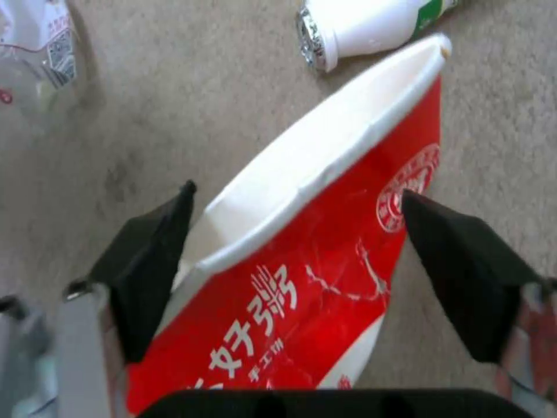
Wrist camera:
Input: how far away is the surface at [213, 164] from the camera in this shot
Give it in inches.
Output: Depth: 7.3 in.
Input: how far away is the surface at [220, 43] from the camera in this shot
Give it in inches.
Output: Depth: 7.9 in.
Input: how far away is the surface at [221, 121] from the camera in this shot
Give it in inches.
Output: Depth: 7.5 in.
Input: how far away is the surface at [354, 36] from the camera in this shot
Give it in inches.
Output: Depth: 5.6 in.
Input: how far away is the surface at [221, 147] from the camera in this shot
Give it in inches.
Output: Depth: 7.4 in.
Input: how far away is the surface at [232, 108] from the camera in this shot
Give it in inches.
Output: Depth: 7.5 in.
